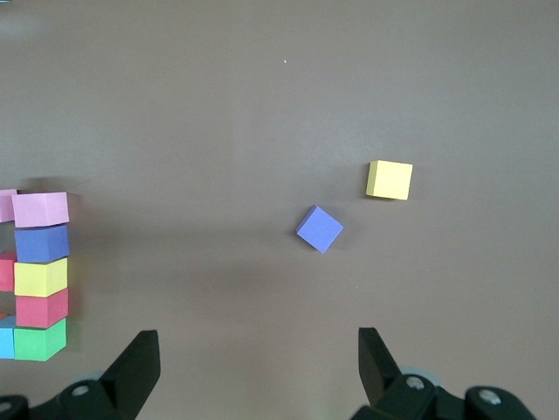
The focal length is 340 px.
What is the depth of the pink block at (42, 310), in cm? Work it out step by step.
Actual size ~ 5.8 cm
Endpoints: (40, 297), (45, 328)
Size in the image = sqrt((45 - 40)**2 + (328 - 297)**2) = 31 px
Depth = focal length * actual size / size in the image = 340 * 5.8 / 31 = 63.6 cm
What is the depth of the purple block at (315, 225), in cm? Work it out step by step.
Actual size ~ 6.6 cm
Endpoints: (304, 217), (334, 240)
Size in the image = sqrt((334 - 304)**2 + (240 - 217)**2) = 38 px
Depth = focal length * actual size / size in the image = 340 * 6.6 / 38 = 59.1 cm
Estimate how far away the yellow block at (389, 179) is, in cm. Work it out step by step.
Actual size ~ 6.0 cm
Endpoints: (387, 197), (391, 162)
Size in the image = sqrt((391 - 387)**2 + (197 - 162)**2) = 35 px
Depth = focal length * actual size / size in the image = 340 * 6.0 / 35 = 58.3 cm
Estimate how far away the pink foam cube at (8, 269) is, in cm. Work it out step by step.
Actual size ~ 7.6 cm
Endpoints: (8, 251), (8, 290)
Size in the image = 290 - 251 = 39 px
Depth = focal length * actual size / size in the image = 340 * 7.6 / 39 = 66.3 cm
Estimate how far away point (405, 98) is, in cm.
62.5
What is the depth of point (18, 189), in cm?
67.0
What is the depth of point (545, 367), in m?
0.666
